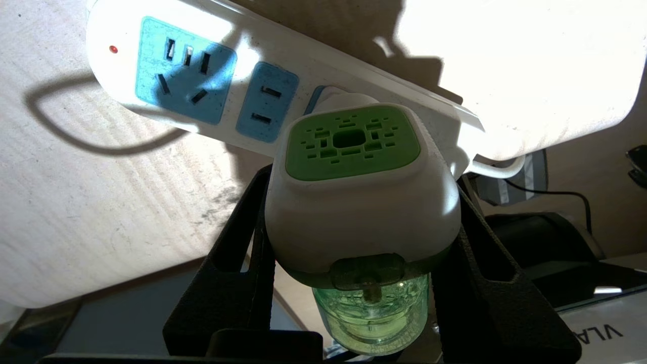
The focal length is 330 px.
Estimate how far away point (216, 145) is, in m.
0.192
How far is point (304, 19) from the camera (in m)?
0.158
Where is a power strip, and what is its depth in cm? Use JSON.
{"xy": [200, 64], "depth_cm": 13.3}
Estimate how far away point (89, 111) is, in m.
0.175
